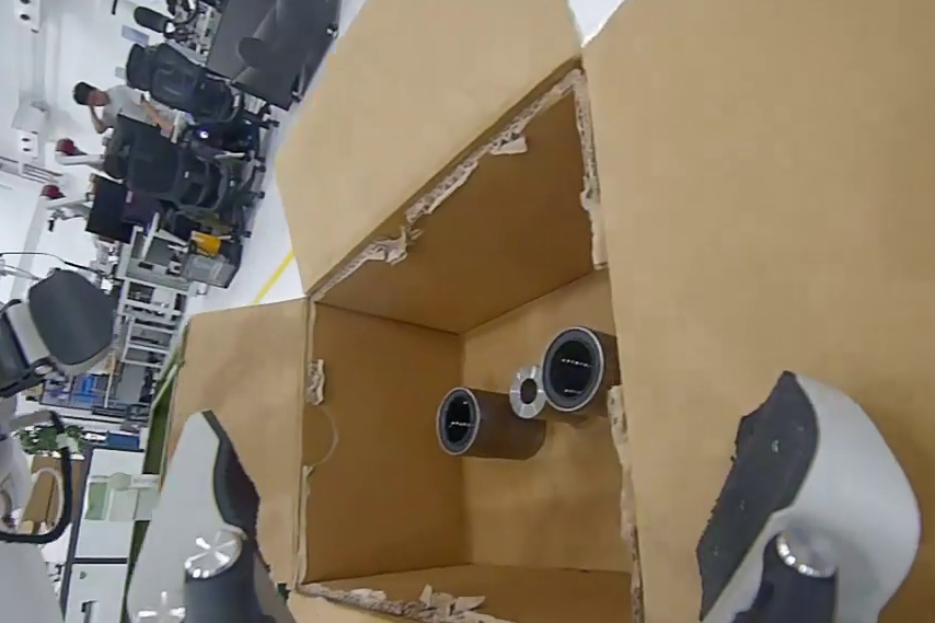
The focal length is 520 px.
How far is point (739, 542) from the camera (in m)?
0.084
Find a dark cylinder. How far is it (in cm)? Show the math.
Location: (477, 422)
Endpoints: (436, 418), (545, 429)
Size in pixels = sqrt((545 - 436)**2 + (429 - 418)**2) = 110 px
True size ~ 8.5 cm
Depth = focal length * true size / size in pixels = 520 * 8.5 / 110 = 40.2 cm
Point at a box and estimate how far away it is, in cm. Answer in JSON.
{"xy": [842, 173], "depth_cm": 12.4}
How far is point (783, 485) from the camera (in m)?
0.082
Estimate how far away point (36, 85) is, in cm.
460.2
